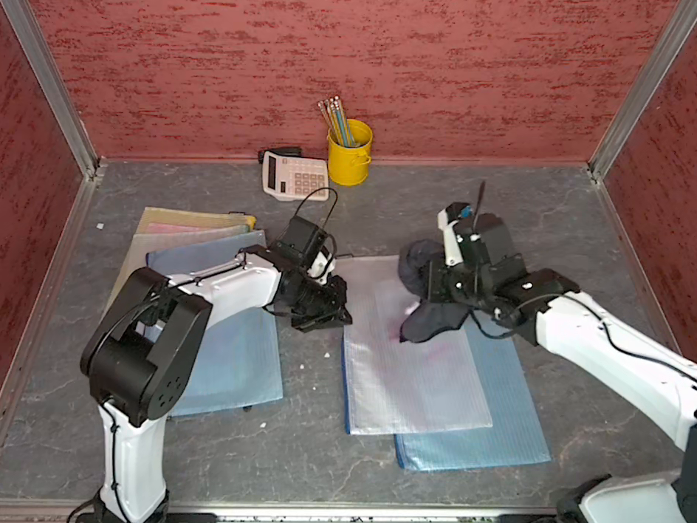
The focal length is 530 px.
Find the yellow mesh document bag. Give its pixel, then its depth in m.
(167, 219), 1.133 m
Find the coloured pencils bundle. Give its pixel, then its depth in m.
(343, 134), 1.133 m
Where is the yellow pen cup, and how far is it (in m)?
(348, 165), 1.147 m
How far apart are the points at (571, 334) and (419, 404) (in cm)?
38.5
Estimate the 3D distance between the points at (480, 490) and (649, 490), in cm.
31.0
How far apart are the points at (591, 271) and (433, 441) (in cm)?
48.3
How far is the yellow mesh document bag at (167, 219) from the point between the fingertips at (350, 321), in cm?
45.9
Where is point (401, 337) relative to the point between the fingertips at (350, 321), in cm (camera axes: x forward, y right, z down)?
-3.9, 8.4, 1.9
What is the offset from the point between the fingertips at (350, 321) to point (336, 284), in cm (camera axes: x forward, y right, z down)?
-7.3, -2.7, -7.5
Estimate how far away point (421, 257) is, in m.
0.867
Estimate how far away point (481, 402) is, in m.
0.884
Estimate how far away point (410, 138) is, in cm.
120.4
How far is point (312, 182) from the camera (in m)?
1.175
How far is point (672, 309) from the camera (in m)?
1.029
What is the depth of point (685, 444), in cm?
45.8
